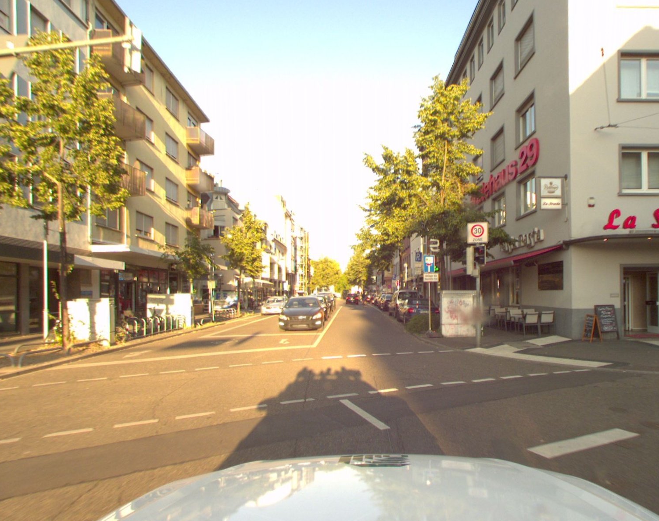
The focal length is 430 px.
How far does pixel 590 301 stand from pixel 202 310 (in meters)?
30.1

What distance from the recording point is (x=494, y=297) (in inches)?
853

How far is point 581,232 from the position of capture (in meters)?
13.4

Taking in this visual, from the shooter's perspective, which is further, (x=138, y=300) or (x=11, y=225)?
(x=138, y=300)

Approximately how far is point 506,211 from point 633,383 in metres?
14.0

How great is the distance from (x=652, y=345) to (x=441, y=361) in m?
6.60

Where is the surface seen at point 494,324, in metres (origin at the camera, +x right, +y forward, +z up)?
(7.41, 18.22, -2.84)

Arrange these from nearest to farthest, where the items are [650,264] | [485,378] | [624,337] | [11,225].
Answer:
[485,378], [624,337], [650,264], [11,225]

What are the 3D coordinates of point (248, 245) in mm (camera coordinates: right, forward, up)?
(-6050, 33334, 1031)

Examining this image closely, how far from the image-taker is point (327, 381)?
23.5ft

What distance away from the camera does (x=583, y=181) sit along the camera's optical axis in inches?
531

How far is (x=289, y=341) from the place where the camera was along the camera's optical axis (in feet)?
44.0

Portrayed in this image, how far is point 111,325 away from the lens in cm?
1432

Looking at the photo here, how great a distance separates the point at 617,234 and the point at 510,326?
6.33 metres

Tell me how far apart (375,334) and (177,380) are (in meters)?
8.77

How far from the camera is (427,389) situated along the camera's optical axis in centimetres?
647

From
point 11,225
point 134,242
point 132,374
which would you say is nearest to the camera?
point 132,374

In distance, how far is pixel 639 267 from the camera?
49.6 ft

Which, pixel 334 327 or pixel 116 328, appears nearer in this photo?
pixel 116 328

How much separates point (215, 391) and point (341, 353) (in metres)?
4.28

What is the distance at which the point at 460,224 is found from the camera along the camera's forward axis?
15285mm

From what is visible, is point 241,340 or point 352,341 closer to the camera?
point 352,341

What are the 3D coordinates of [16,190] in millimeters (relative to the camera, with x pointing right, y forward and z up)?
(-8624, 12882, 1858)
